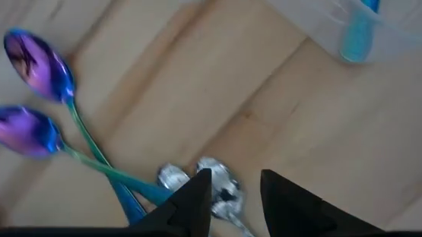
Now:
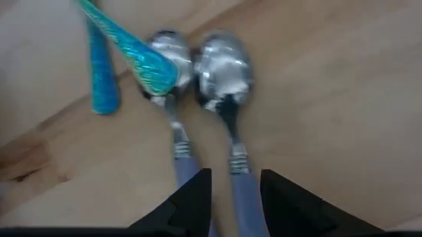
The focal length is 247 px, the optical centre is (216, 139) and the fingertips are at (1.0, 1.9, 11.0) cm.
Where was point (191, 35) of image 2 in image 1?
[189, 165]
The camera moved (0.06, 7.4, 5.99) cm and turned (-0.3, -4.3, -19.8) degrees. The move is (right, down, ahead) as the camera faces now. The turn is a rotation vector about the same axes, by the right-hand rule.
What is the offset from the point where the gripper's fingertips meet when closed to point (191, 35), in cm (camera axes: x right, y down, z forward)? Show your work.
Match in image 1: (189, 165)
Lens distortion: small
With the camera's turn undone = (189, 165) rotated by (0.3, 4.3, 19.8) degrees = (200, 156)
Disparity in y = 156 - 35 = 121 px
Pixels from centre = 156 - 139 = 17 px
Depth = (focal length × move down - pixels from centre × move ahead) / disparity = (247 × 7.4 - 17 × 5.99) / 121 = (1827.8 - 101.83) / 121 = 1725.97 / 121 = 14.3 cm
Right of the camera = (x - centre x) × depth / focal length = (191 - 216) × 14.3 / 247 = -1.4 cm
Down from the camera = (y - centre y) × depth / focal length = (35 - 139) × 14.3 / 247 = -6.0 cm
From the fingertips = (right, down, depth) - fingertips = (-1.4, -6.0, 14.3) - (1.0, 1.9, 11.0) = (-2.4, -7.9, 3.3) cm
Between the fingers? no
